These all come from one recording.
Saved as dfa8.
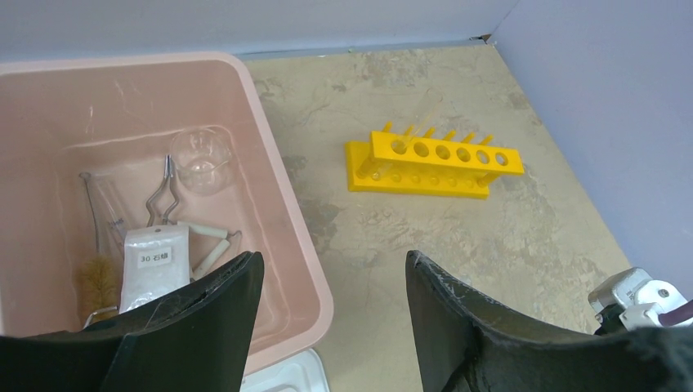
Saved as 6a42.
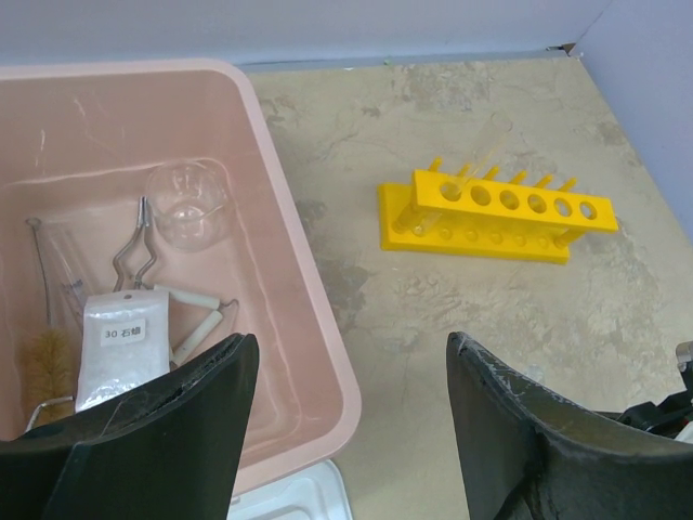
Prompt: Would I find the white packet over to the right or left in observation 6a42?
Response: left

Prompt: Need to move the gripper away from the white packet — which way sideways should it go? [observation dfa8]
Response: right

